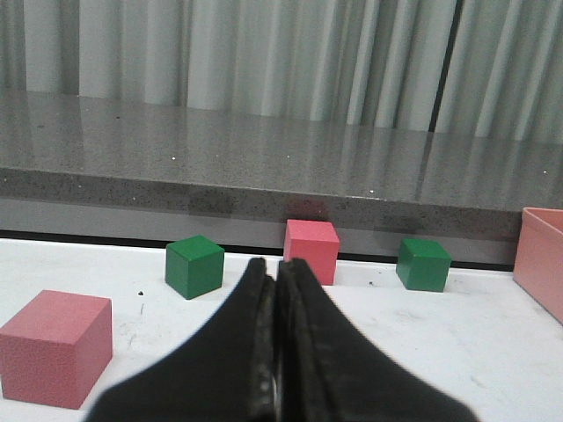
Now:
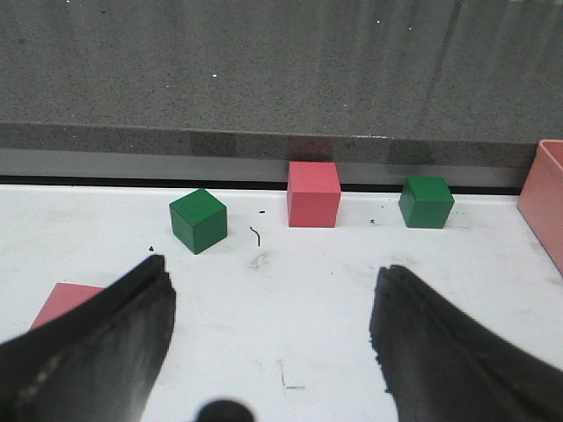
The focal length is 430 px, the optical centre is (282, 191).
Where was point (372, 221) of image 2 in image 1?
[371, 283]
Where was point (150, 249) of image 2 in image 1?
[140, 293]
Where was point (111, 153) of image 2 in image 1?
[111, 207]
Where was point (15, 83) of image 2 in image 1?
[29, 147]
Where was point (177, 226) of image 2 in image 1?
[171, 271]
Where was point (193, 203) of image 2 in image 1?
[190, 243]
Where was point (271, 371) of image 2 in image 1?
hidden
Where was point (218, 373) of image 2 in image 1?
hidden
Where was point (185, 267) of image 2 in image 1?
[176, 310]
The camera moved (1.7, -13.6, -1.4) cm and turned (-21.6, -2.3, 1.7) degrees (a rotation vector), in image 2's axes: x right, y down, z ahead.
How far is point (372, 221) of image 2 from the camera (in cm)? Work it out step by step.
Same point in image 1: (371, 283)
Lens distortion: small
Corrected for the turn = (371, 283) rotated by (21.6, 2.3, -1.7) degrees = (389, 116)
Parallax in y = 116 - 221 = -105 px
Pixels from centre = 116 - 191 = -75 px
Depth = (focal length · move down - pixels from centre · move ahead) / parallax = (430 · (-13.6) - (-75) · (-1.4)) / (-105) = (-5848 - 105) / (-105) = -5953 / (-105) = 56.7 cm
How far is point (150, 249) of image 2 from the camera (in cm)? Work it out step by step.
Same point in image 1: (140, 293)
Lens distortion: small
Corrected for the turn = (140, 293) rotated by (21.6, 2.3, -1.7) degrees = (162, 132)
Parallax in y = 132 - 249 = -117 px
Pixels from centre = 132 - 191 = -59 px
Depth = (focal length · move down - pixels from centre · move ahead) / parallax = (430 · (-13.6) - (-59) · (-1.4)) / (-117) = (-5848 - 82.6) / (-117) = -5930.6 / (-117) = 50.7 cm
